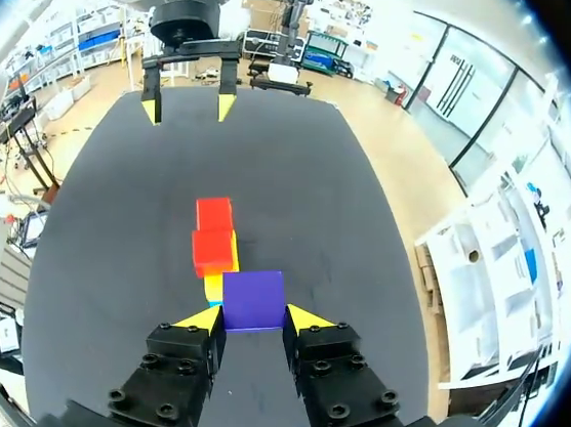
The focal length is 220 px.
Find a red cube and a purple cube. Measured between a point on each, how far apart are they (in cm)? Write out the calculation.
Red cube: pixel (212, 211), depth ≈ 18.1 cm
Purple cube: pixel (253, 295), depth ≈ 9.4 cm
Difference across the image ≈ 5.9 cm
Depth difference = 18.1 − 9.4 = 8.7 cm
Total distance = √(difference across the image² + depth difference²) = √(5.9² + 8.7²) = 10.5 cm
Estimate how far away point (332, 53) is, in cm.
282.0
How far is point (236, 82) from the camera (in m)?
0.23
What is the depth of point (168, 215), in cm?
30.3
